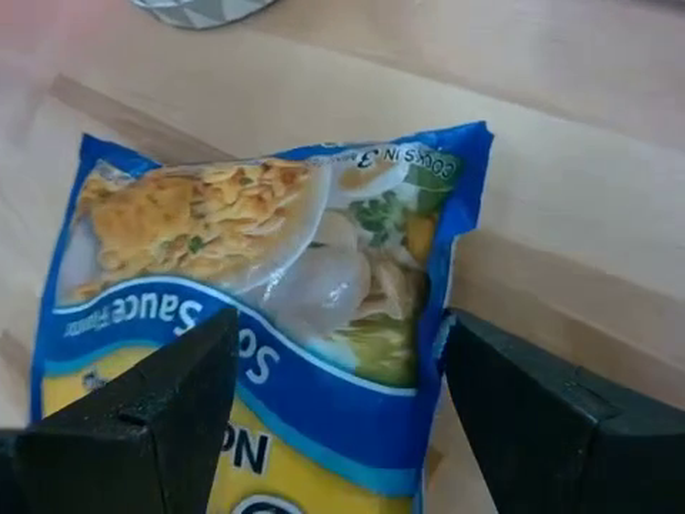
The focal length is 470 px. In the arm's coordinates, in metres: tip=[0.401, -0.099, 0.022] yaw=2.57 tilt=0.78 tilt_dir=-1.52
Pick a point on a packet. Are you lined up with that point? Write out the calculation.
Packet: pixel (260, 271)
Going straight down, the gripper lands at: (351, 334)
Offset right in the image: about -0.016 m
Offset up in the image: about 0.014 m
Image right, in the arm's axes = (cos(yaw), sin(yaw)) = (cos(2.57), sin(2.57)) = (-0.841, 0.541)
Image up, in the arm's axes = (-sin(yaw), cos(yaw)) = (-0.541, -0.841)
Move = offset right * image right + offset up * image up = -0.016 * (-0.841, 0.541) + 0.014 * (-0.541, -0.841) = (0.006, -0.020) m
Target = tip + move = (0.401, -0.099) + (0.006, -0.020) = (0.407, -0.119) m
Length of the move = sqrt(0.006^2 + (-0.020)^2) = 0.021 m
Lined up (within 0.02 m)? 0.021 >= 0.02, so no
